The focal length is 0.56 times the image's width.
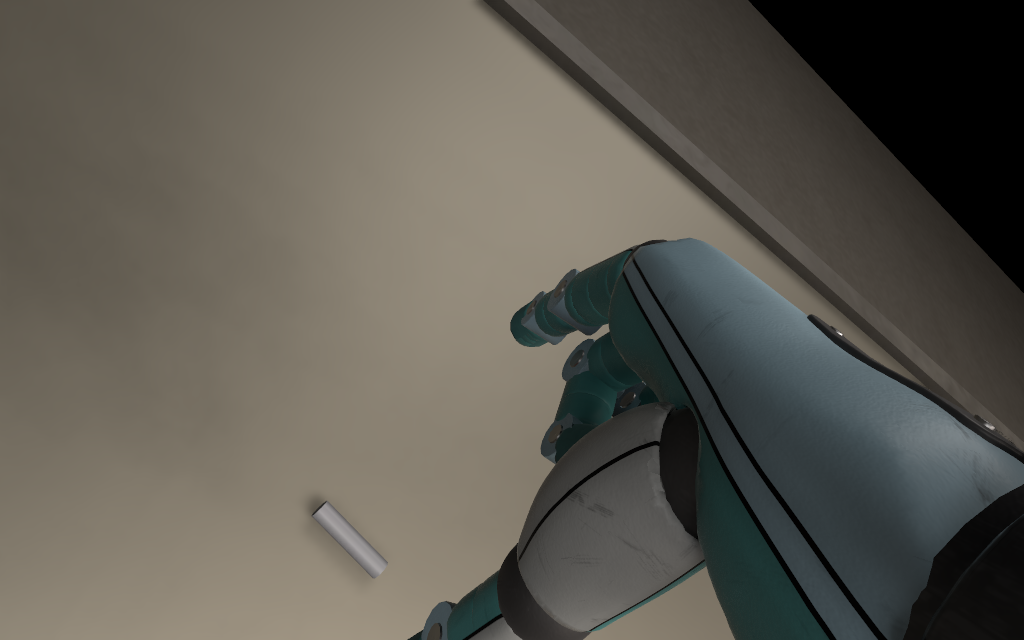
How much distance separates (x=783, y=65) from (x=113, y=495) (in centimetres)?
418.4

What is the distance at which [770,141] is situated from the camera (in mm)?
3007

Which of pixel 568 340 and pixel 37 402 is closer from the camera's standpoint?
pixel 37 402

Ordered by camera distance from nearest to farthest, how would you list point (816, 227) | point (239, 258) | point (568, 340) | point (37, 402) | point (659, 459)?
point (659, 459) < point (37, 402) < point (239, 258) < point (568, 340) < point (816, 227)

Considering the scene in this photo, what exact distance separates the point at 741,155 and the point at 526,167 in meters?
2.554

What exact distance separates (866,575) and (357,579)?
0.274m

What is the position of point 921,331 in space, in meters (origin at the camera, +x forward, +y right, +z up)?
(3.157, 2.201, -0.062)

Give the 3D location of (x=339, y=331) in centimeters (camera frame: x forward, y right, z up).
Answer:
(33.9, -10.0, -0.7)

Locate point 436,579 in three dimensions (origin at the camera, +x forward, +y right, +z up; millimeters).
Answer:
(314, -40, -139)

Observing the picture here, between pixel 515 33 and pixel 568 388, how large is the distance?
0.490m

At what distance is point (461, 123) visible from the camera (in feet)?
1.547

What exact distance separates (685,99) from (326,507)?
272.0 centimetres

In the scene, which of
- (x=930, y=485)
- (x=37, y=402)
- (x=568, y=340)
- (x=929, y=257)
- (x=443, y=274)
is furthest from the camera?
(x=929, y=257)

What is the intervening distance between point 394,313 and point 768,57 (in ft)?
12.718

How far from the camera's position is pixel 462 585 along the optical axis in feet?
1.052

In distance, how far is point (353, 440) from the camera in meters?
0.318

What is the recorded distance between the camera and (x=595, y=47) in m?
2.344

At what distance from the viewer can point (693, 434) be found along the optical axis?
0.094m

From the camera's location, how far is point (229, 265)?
0.318 meters

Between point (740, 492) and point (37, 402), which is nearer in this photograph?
point (740, 492)

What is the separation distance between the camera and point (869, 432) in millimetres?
73

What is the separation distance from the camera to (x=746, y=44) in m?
3.389

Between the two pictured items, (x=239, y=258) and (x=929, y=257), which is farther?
(x=929, y=257)
